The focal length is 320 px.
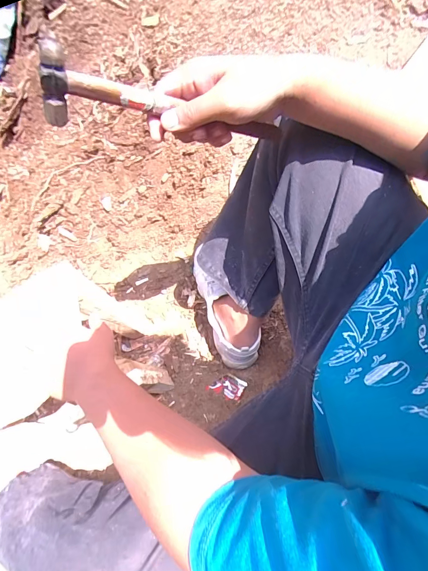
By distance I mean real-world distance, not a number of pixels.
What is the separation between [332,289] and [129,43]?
36.85 inches

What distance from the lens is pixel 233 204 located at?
53.5cm

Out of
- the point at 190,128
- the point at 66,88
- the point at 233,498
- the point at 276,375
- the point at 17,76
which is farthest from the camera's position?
the point at 17,76

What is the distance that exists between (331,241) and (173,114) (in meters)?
0.234

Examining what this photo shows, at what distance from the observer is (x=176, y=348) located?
72.1 cm

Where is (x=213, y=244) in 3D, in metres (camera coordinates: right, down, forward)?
(-0.001, -0.072, 0.554)

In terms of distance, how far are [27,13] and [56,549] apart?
4.737ft

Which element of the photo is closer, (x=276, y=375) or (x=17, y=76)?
(x=276, y=375)

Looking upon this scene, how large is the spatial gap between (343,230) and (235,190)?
20.5 centimetres

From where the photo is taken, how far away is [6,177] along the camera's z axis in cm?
91.5

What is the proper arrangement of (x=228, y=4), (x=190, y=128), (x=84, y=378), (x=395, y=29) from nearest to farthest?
(x=190, y=128) → (x=84, y=378) → (x=395, y=29) → (x=228, y=4)

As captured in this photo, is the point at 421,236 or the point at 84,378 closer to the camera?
the point at 421,236

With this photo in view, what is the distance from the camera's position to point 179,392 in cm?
67.8

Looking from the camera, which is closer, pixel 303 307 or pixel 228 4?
pixel 303 307

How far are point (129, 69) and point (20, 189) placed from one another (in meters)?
0.455

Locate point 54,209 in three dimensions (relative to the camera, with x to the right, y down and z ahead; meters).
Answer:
(-0.410, -0.196, 0.815)

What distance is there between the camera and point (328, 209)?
38.7 centimetres

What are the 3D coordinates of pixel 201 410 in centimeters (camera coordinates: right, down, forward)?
(-2.5, 25.3, 64.3)

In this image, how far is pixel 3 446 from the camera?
2.682ft

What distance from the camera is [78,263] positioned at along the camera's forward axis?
81.0cm

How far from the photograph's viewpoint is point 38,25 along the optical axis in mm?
914

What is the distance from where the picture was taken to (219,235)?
1.817ft

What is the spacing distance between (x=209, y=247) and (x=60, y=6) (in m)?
0.975
